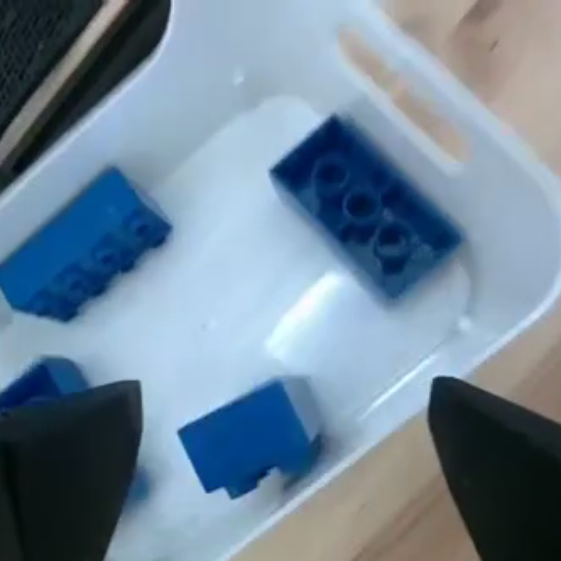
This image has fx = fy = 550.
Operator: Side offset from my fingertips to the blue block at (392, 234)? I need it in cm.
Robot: From here, 4 centimetres right.
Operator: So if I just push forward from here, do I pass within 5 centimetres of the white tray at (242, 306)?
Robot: Yes
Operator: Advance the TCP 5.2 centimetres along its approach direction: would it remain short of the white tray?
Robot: Yes
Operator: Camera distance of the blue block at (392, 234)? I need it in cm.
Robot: Approximately 18 centimetres.
